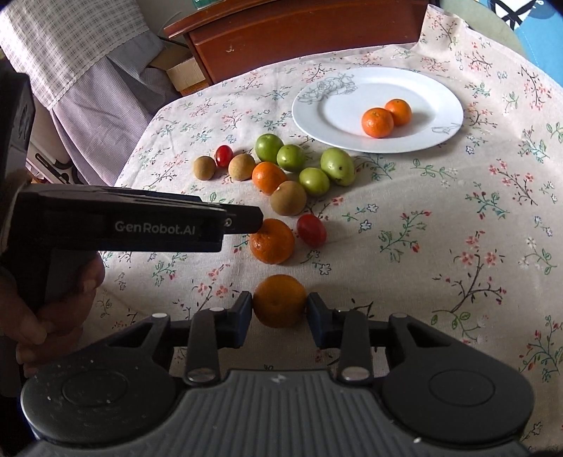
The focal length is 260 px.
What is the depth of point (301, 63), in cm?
38.6
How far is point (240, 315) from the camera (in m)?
0.108
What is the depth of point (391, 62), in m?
0.329
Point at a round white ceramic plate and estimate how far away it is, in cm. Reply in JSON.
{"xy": [329, 108], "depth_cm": 28.9}
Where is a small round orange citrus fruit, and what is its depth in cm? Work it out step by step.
Position in the image: (280, 297)
Opposite edges: (279, 274), (279, 327)
Apparent span = 327 - 274 = 53 px
Physical span ≈ 2.9 cm
Distance from the camera = focal length × physical span / apparent span = 260 × 2.9 / 53 = 14.2 cm
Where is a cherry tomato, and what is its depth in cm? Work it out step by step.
Position in the image: (311, 230)
Opposite edges: (299, 217), (323, 243)
Apparent span = √((323 - 299)² + (243 - 217)²) = 35 px
Physical span ≈ 2.6 cm
Distance from the camera = focal length × physical span / apparent span = 260 × 2.6 / 35 = 19.3 cm
